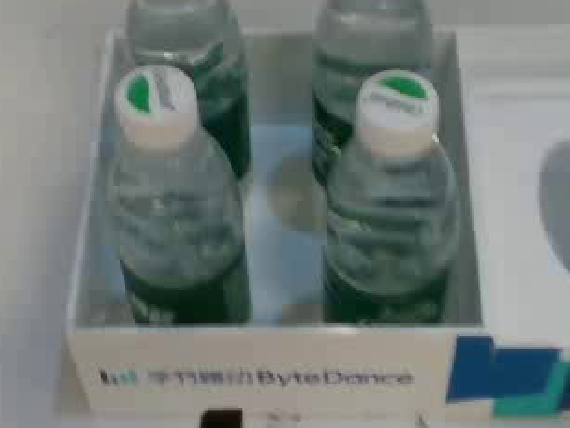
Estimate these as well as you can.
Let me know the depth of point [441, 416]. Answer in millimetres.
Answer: 560 millimetres.
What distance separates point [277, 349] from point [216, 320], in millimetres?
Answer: 34 millimetres.
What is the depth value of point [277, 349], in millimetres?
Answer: 515 millimetres.
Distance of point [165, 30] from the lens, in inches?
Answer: 20.5 inches.
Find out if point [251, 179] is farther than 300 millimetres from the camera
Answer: Yep.
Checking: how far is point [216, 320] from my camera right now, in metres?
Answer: 0.528 metres.
